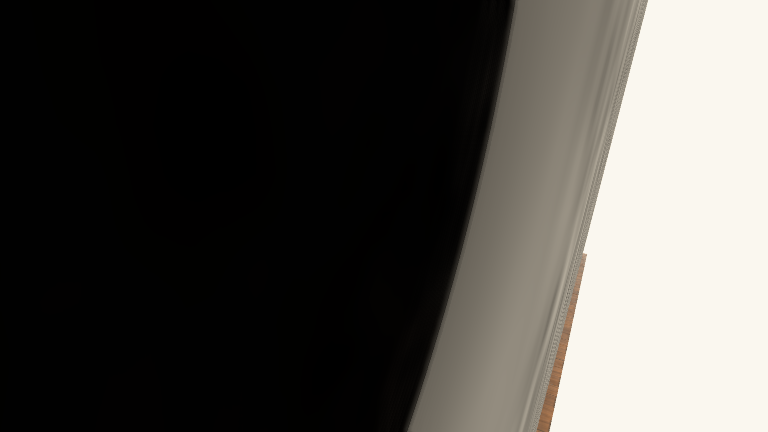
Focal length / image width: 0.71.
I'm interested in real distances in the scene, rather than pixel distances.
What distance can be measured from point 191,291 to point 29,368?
1.40 inches

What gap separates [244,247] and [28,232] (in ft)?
0.181

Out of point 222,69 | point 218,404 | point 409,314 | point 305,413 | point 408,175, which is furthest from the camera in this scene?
point 409,314

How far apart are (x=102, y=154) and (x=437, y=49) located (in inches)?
6.45

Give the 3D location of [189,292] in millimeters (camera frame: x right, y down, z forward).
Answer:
(-41, 16, 117)

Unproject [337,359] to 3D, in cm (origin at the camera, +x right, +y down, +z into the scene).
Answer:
(-1.7, 5.3, 20.5)

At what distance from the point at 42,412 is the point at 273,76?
8.0 centimetres

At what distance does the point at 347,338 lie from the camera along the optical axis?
210 millimetres

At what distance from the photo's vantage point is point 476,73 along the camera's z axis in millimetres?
293

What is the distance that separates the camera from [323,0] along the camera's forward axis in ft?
0.453

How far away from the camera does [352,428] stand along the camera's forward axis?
0.242 meters

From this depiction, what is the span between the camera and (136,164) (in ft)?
0.313

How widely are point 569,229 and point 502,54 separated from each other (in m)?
0.244

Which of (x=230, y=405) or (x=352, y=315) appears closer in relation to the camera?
(x=230, y=405)

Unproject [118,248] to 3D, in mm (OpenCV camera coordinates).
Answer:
(-46, 6, 96)

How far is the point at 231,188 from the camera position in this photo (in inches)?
4.79

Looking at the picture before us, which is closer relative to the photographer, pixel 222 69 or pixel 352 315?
pixel 222 69

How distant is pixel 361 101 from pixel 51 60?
0.340ft

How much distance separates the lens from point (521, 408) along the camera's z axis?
0.111m

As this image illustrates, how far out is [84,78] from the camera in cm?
8.3

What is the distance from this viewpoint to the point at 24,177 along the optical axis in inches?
3.05

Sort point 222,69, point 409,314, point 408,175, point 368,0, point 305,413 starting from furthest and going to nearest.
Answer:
point 409,314, point 408,175, point 305,413, point 368,0, point 222,69

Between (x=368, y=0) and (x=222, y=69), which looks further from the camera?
(x=368, y=0)
